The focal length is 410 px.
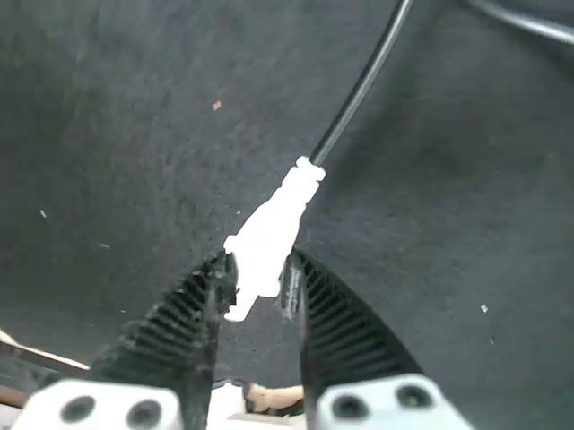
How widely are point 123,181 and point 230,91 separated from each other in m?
0.059

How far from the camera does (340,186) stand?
0.526ft

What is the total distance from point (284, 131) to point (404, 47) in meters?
0.048

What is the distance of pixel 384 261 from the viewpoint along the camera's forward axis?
7.08 inches

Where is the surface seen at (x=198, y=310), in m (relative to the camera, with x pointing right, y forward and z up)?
(-0.021, 0.102, -0.025)

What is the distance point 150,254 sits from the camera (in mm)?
185

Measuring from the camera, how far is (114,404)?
7.4 cm

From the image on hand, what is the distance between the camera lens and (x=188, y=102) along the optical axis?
0.144 meters

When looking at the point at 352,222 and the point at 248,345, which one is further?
the point at 248,345

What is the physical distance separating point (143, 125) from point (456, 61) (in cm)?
11.0

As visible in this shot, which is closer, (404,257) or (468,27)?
(468,27)

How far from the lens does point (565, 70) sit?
0.132 meters

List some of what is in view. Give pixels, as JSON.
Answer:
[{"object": "white plug", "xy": [270, 236]}]

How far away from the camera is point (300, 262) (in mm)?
124

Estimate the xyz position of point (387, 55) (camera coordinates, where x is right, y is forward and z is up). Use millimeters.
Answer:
(34, 132, 49)

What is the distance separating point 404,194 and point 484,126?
0.121 feet

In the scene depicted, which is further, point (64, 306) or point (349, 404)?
point (64, 306)

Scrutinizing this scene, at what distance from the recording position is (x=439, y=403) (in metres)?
0.076
